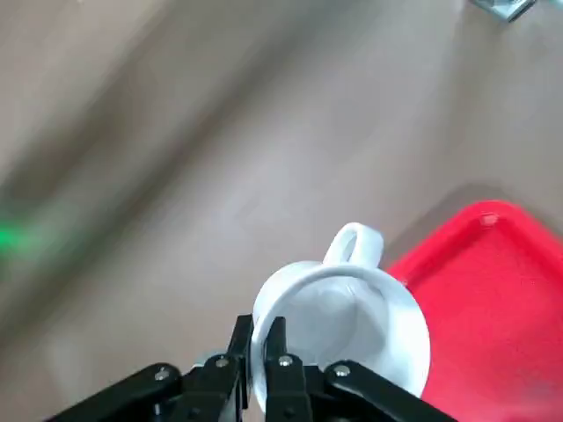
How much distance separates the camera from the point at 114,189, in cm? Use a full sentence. The point at 114,189 has a depth from the camera of 59.5 centimetres.
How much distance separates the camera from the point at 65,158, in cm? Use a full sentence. The point at 65,158 has a depth from the camera of 66.7 centimetres.
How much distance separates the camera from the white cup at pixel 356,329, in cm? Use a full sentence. The white cup at pixel 356,329 has a depth from the camera of 18.0 centimetres.
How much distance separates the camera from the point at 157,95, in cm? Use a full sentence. The point at 157,95 has a depth from the camera of 58.5 centimetres.
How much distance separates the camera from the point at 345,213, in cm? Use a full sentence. The point at 345,213 has a depth from the camera of 41.7 centimetres.
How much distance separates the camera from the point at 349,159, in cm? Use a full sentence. The point at 349,159 has a depth from the camera of 42.5 centimetres.
